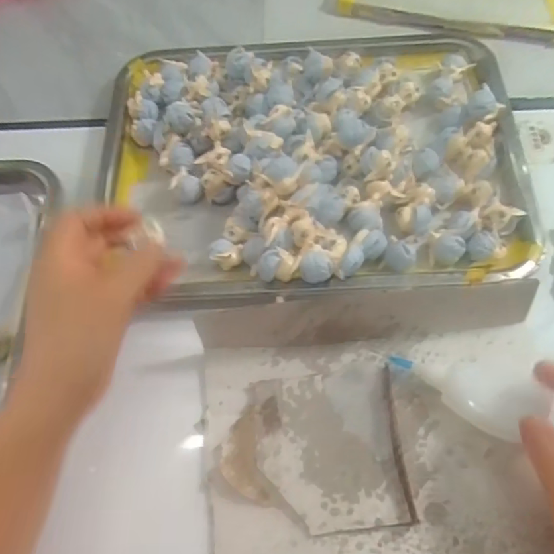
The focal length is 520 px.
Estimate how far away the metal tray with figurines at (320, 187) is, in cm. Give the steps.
Edges: (97, 190), (524, 152)
Real size ~ 35.8 cm
Size in pixels = sqrt((524 - 97)**2 + (190 - 152)**2) = 429 px
Depth = focal length * real size / size in pixels = 520 * 35.8 / 429 = 43.4 cm
